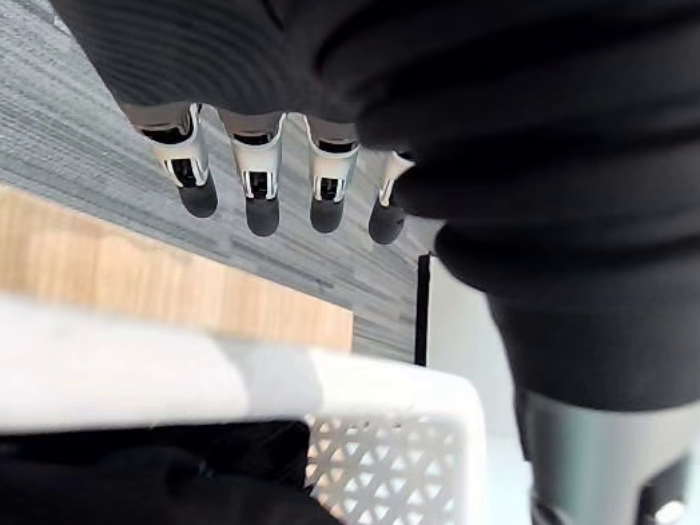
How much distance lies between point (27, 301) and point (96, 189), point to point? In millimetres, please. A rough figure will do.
About 608 mm.
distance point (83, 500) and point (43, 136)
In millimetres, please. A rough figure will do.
About 596 mm.
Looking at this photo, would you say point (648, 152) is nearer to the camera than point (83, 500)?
Yes.
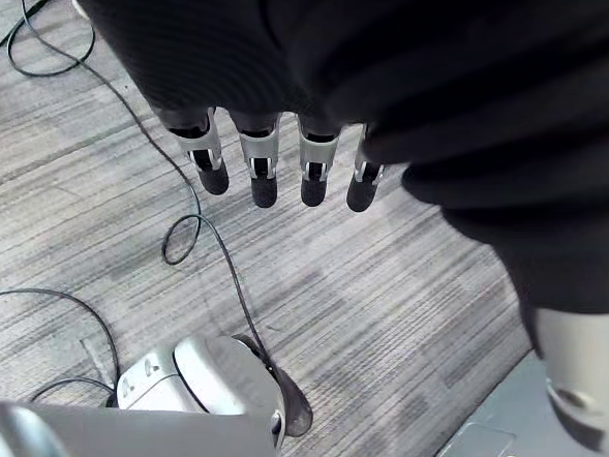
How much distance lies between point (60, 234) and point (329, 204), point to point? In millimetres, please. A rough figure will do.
About 443 mm.
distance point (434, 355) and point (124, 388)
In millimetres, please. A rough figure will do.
About 469 mm.
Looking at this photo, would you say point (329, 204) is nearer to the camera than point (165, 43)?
No.
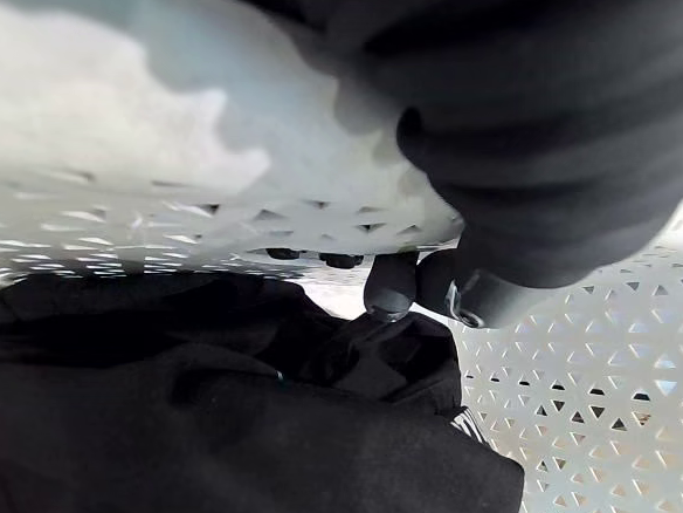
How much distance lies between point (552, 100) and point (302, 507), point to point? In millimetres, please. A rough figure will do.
About 115 mm.
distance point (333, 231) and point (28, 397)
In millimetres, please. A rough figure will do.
About 103 mm.
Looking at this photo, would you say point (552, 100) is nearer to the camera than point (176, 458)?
Yes.
